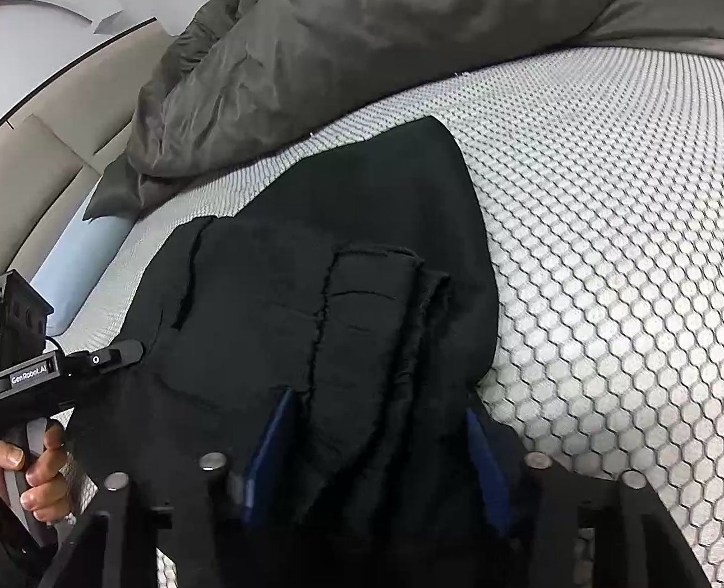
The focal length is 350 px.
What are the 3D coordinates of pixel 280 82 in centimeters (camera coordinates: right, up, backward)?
(-12.0, 30.6, -42.5)

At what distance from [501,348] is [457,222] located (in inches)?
2.84

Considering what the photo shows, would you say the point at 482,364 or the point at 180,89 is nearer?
the point at 482,364

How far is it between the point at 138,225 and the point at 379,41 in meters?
0.727

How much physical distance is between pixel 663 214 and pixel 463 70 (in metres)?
0.334

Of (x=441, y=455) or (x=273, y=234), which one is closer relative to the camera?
(x=441, y=455)

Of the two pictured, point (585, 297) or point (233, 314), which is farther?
point (233, 314)

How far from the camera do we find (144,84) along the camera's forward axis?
24.16 inches

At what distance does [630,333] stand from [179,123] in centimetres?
74.6

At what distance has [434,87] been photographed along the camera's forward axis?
37.4 cm

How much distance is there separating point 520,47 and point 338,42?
230mm

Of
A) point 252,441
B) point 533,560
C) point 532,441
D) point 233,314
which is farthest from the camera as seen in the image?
point 233,314

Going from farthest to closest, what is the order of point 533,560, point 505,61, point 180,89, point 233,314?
point 180,89, point 505,61, point 233,314, point 533,560

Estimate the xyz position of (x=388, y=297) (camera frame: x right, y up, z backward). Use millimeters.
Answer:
(11, -2, -143)

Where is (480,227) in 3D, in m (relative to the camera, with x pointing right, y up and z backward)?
(0.063, 0.036, -0.176)

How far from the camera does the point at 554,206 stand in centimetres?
17.4

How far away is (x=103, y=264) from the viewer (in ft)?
2.342

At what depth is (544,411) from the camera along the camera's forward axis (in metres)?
0.118

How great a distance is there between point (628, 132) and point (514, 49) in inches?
9.22

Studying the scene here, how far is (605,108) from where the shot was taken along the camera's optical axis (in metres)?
0.206

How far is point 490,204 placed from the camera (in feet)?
0.652

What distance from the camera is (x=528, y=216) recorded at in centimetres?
18.0

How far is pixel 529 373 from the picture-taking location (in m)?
0.130
